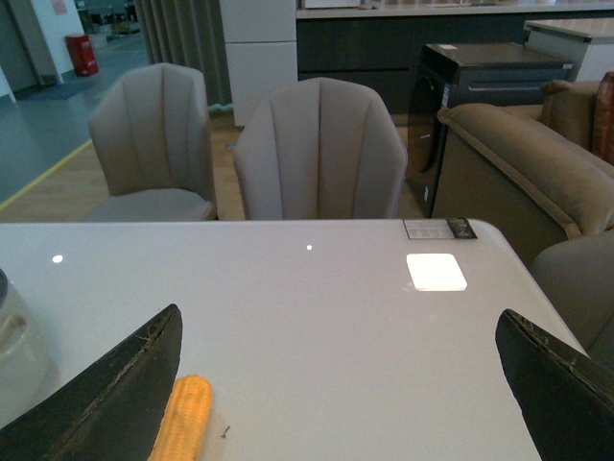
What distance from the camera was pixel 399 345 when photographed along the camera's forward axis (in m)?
0.534

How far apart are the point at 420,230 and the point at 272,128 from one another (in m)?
0.485

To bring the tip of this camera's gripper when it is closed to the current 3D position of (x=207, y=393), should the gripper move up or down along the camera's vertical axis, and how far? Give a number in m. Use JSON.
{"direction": "down", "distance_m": 0.150}

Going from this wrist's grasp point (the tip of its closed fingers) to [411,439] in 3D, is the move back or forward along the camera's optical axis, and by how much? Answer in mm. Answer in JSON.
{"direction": "forward", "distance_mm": 321}

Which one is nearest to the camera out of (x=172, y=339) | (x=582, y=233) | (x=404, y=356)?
(x=172, y=339)

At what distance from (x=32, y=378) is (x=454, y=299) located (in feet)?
1.918

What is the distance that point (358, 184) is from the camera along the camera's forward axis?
1.058 meters

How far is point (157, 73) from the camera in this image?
1258 mm

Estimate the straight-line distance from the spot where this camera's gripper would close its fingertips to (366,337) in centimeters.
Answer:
46.9

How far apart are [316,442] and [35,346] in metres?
0.343

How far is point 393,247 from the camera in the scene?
73.4cm

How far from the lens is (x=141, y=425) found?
0.262 ft

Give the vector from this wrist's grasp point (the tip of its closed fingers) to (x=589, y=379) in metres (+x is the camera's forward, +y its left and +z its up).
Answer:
(-0.028, -0.046, -0.005)

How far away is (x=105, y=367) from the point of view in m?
0.074

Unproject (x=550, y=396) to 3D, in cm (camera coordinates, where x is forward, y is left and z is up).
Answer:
(8.0, -5.2, -3.4)

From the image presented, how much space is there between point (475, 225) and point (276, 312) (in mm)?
464

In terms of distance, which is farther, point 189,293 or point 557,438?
point 189,293

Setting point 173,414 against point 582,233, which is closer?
point 173,414

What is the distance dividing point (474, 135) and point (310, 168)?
2.649ft

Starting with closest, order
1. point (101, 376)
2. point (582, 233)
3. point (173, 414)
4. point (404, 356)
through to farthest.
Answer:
point (101, 376)
point (173, 414)
point (404, 356)
point (582, 233)

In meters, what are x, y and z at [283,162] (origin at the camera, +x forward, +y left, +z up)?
(1.041, 0.065, 0.197)

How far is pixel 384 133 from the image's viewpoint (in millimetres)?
984

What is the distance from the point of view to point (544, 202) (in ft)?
3.535

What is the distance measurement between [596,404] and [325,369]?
45.4cm

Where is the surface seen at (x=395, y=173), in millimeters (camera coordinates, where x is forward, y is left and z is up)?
(986, -228, 159)

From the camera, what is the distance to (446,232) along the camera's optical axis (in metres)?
0.770

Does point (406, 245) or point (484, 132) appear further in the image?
point (484, 132)
